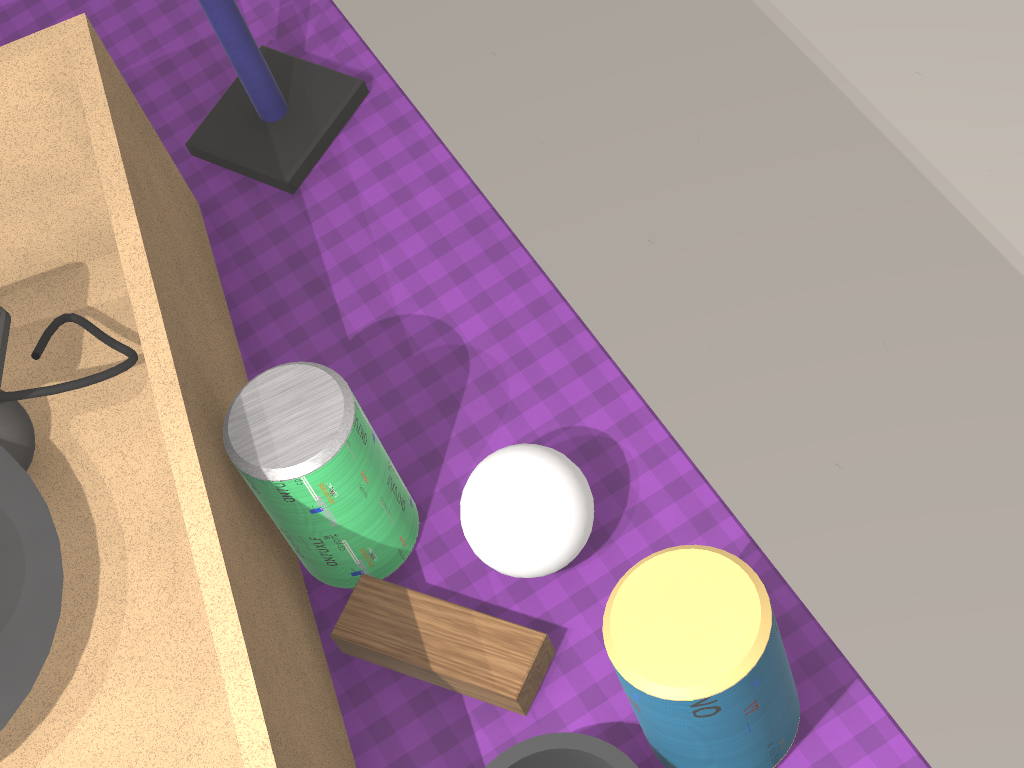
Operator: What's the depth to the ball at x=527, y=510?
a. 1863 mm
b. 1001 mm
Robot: b
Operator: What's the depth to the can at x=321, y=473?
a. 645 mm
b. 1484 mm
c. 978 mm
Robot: c
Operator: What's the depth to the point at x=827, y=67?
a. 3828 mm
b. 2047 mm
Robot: b
